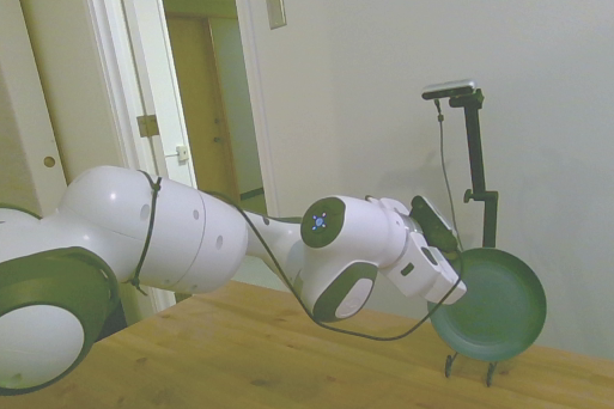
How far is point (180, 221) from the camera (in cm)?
42.7
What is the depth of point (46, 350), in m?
0.33
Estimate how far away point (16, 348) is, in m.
0.31
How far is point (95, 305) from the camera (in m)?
0.36
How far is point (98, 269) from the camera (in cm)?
37.0
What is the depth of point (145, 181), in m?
0.42
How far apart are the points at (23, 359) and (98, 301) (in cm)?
6.3
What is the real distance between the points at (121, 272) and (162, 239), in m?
0.04
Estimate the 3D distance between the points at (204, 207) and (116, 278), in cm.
10.4
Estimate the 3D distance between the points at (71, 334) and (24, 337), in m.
0.03
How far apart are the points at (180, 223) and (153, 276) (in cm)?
5.6
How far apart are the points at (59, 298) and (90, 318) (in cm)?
3.1
